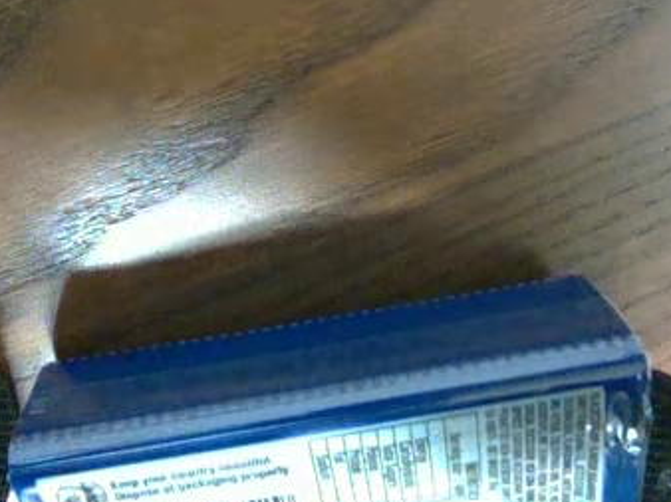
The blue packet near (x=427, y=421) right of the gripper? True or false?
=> True.
